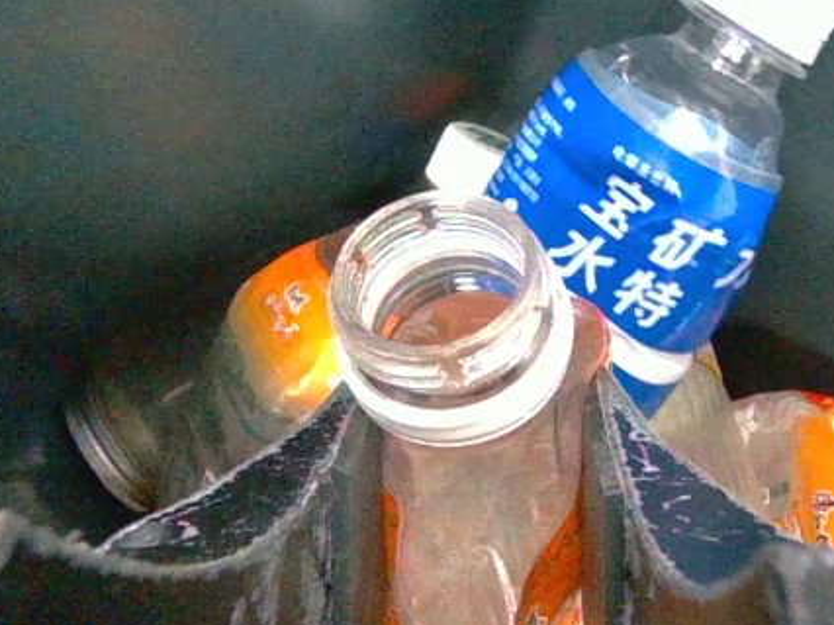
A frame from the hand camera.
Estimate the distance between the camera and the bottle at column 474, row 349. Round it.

10 centimeters

